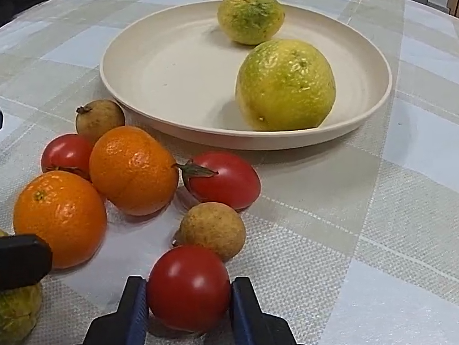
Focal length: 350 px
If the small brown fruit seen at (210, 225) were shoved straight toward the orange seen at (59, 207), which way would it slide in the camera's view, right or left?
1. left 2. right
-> 1.
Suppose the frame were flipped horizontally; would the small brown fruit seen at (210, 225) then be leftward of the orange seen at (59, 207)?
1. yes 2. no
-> 1.
